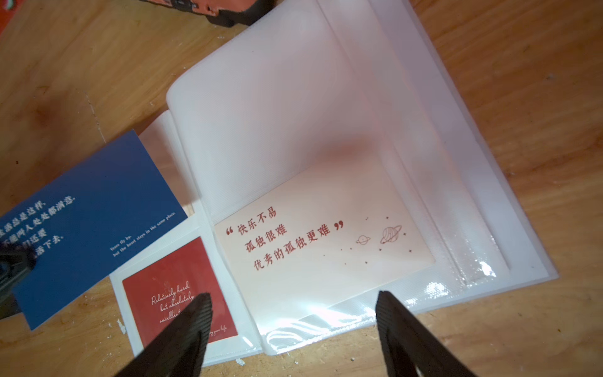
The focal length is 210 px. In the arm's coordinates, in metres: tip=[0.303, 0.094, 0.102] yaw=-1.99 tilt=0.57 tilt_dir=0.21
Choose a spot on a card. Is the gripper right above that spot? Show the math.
Card: pixel (107, 207)
Spot straight below the gripper: (330, 254)
Gap right in the picture ≈ -0.203 m
Gap up in the picture ≈ 0.028 m
Picture right, in the arm's axes = (cos(yaw), sin(yaw)) = (cos(-1.99), sin(-1.99)) = (-0.407, -0.913)
Picture up, in the arm's axes = (-sin(yaw), cos(yaw)) = (0.913, -0.407)
Move = gap right · picture right + gap up · picture up = -0.203 · (-0.407, -0.913) + 0.028 · (0.913, -0.407) = (0.108, 0.174) m
New position = tip + move = (0.303, 0.094) + (0.108, 0.174) = (0.411, 0.268) m
Distance to move = √(0.108² + 0.174²) = 0.205 m
Lined up (within 0.02 m)? 0.205 ≥ 0.02, so no
